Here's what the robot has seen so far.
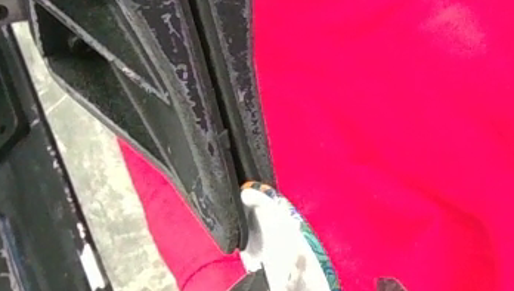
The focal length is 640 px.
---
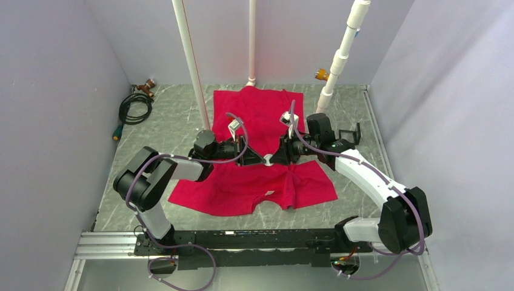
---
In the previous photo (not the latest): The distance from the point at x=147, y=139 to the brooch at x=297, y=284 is 61 millimetres.
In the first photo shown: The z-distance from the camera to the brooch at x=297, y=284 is 140 millimetres.
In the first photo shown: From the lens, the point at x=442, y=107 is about 300 millimetres away.
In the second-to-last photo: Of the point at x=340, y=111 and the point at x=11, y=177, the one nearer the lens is the point at x=340, y=111.
